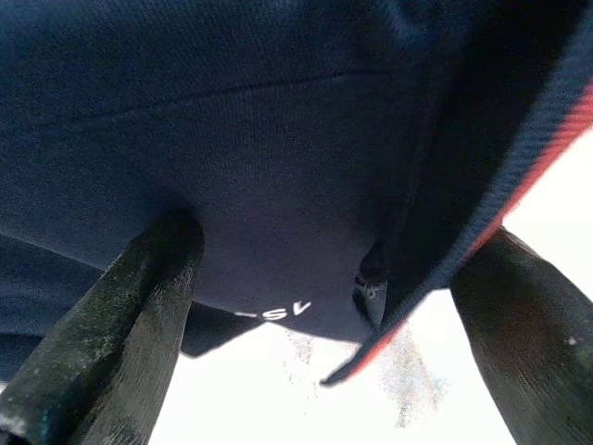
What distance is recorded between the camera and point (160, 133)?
0.077 meters

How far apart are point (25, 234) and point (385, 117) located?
0.091 m

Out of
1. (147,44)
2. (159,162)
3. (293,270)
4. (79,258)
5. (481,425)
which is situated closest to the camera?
(147,44)

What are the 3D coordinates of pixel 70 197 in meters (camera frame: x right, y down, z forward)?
(-0.053, -0.006, 0.086)

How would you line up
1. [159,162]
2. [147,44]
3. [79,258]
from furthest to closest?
1. [79,258]
2. [159,162]
3. [147,44]

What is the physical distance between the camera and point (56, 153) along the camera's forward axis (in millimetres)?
75

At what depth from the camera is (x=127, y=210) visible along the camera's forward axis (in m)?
0.093

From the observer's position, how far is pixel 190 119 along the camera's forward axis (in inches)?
2.92

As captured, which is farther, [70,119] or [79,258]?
[79,258]

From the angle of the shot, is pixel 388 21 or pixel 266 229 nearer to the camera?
pixel 388 21

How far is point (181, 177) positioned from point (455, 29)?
6.3cm

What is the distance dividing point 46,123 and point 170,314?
0.143 feet

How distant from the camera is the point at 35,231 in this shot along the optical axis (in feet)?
0.304

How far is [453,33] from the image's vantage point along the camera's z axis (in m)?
0.062

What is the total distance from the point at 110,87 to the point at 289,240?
6.4cm

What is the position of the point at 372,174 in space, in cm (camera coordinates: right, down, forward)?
(1.8, -1.2, 8.9)

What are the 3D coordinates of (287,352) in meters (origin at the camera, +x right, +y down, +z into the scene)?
(-0.020, 0.234, 0.685)

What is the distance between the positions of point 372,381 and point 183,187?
2.083 ft

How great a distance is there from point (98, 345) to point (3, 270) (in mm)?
77

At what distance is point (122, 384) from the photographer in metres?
0.058

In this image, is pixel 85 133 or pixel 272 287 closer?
pixel 85 133

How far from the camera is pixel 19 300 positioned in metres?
0.122

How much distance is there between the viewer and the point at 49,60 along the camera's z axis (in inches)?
2.43
